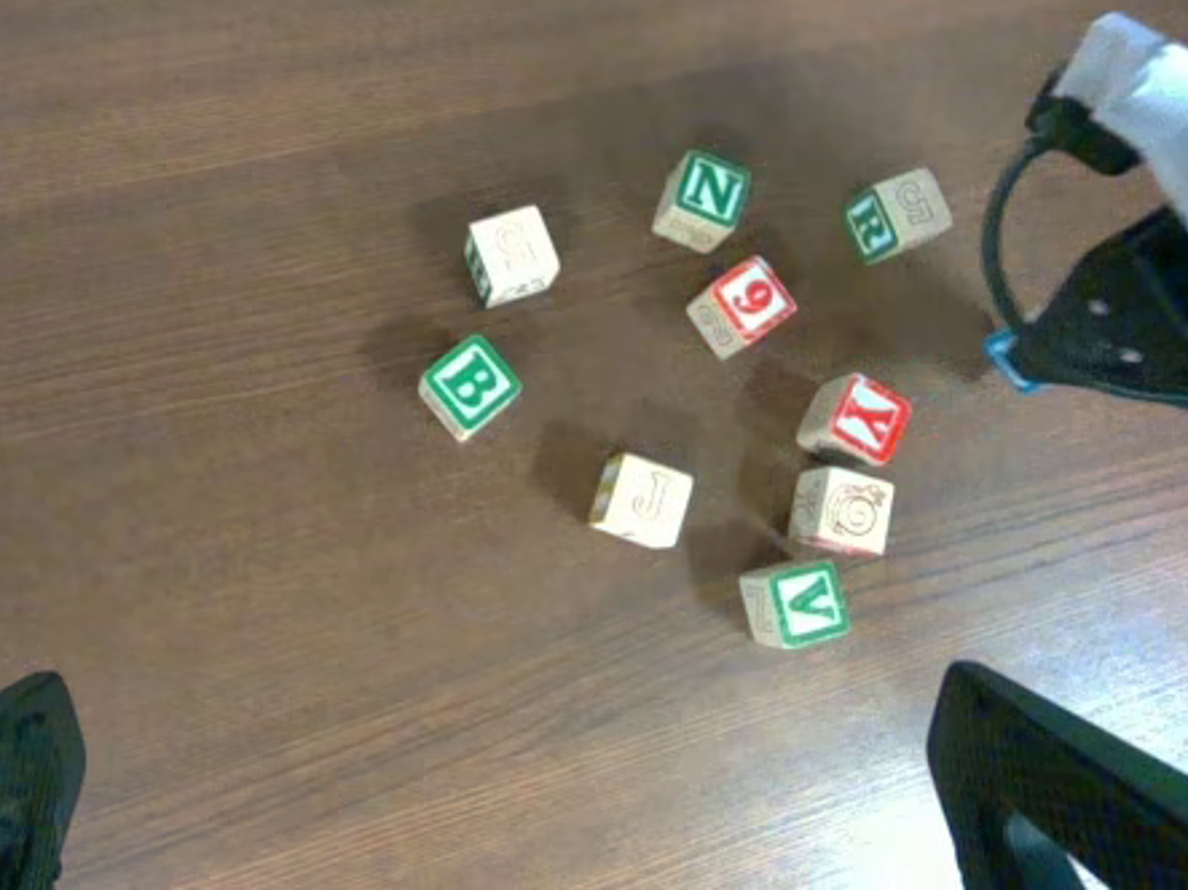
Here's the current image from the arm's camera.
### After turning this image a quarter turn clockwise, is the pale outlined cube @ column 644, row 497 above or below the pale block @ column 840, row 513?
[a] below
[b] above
b

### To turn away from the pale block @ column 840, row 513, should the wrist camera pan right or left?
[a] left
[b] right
a

